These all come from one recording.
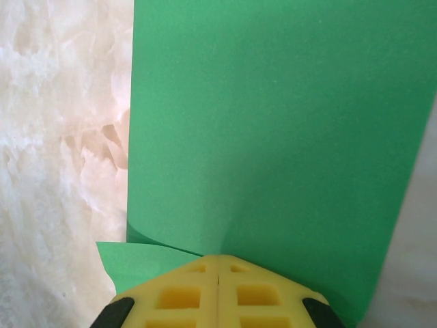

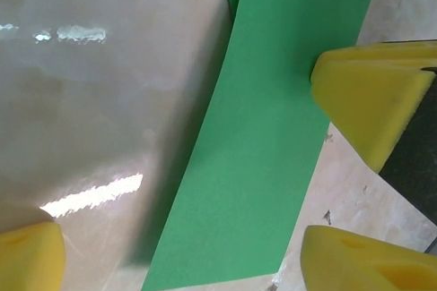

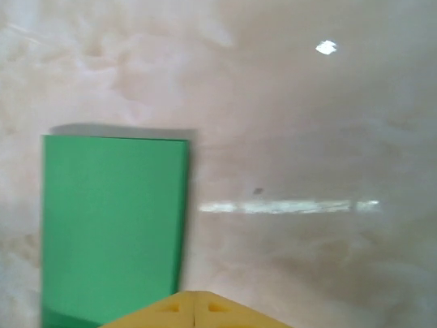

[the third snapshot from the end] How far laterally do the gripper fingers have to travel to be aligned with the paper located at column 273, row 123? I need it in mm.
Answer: right: 15 mm
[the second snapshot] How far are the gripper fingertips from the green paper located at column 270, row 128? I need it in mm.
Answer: 68 mm
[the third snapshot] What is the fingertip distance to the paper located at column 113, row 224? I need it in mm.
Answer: 71 mm
